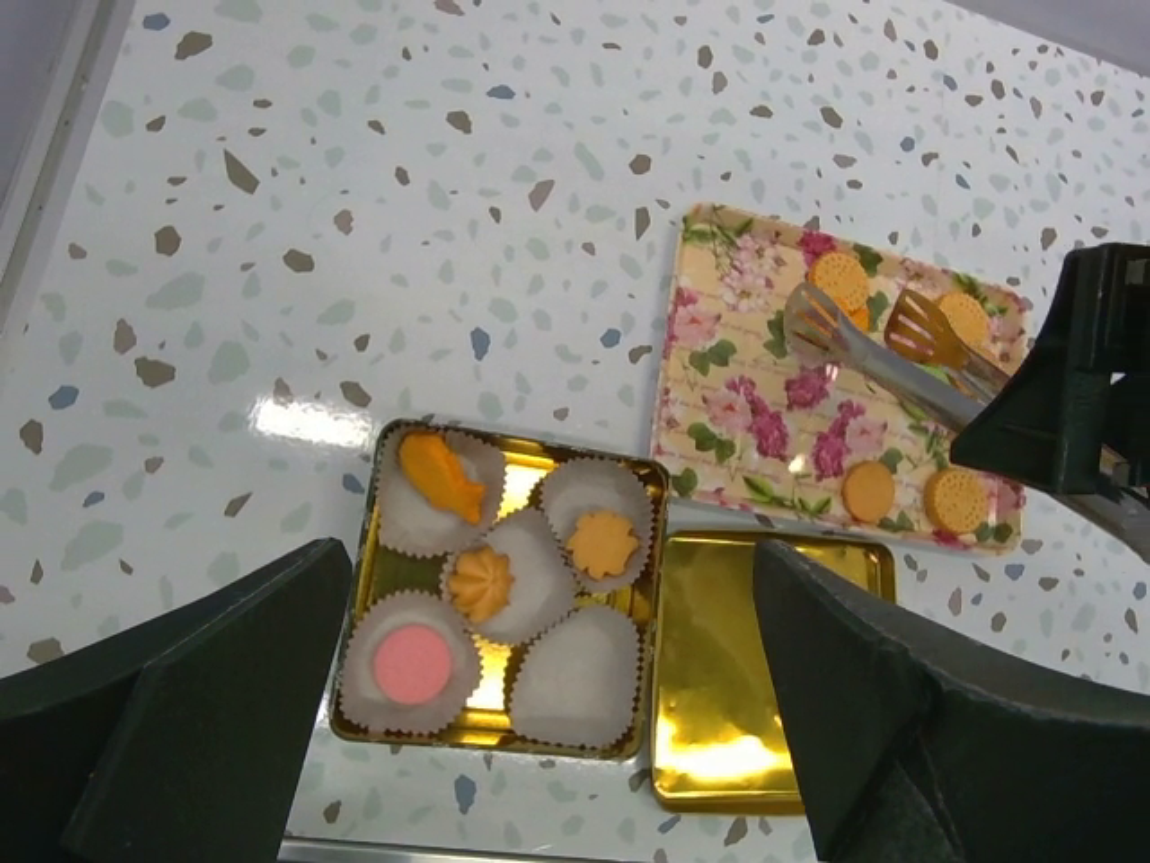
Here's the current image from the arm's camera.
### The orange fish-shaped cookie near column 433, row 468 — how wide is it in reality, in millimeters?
around 30 millimeters

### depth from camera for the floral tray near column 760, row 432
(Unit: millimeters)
around 489 millimeters

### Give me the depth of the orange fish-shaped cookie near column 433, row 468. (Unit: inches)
around 15.8 inches

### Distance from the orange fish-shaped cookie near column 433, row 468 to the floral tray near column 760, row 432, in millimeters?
around 228 millimeters

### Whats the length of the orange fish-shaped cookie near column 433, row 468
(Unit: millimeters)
around 64 millimeters

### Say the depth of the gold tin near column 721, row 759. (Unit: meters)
around 0.447 meters

